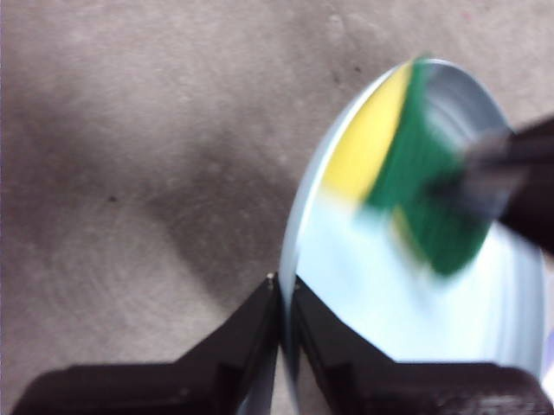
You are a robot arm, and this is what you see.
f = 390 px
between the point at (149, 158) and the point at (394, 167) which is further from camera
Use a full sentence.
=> Between the point at (149, 158) and the point at (394, 167), the object deeper in the scene is the point at (149, 158).
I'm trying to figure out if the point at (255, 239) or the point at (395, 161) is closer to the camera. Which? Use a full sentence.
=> In the comparison between the point at (255, 239) and the point at (395, 161), the closer to the camera is the point at (395, 161).
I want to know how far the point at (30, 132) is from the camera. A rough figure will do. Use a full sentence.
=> The depth at the point at (30, 132) is 0.23 m.
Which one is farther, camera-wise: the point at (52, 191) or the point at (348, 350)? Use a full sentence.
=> Comparing how far the point at (52, 191) and the point at (348, 350) are from the camera, the farther is the point at (52, 191).
